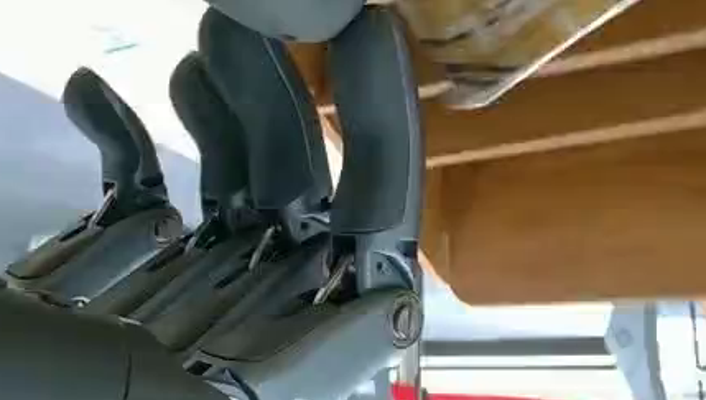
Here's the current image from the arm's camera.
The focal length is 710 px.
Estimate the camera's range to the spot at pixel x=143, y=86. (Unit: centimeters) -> Roughly 35.9 cm.
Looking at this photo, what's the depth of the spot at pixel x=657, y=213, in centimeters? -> It's about 20.7 cm away.
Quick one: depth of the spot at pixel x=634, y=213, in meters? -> Looks like 0.210 m.
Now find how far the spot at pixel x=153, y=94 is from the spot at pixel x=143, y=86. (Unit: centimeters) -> Roughly 1.5 cm in a straight line.
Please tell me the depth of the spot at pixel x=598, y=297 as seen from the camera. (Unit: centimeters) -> It's 20.7 cm away.
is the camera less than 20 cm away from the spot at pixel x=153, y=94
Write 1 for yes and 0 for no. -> 0
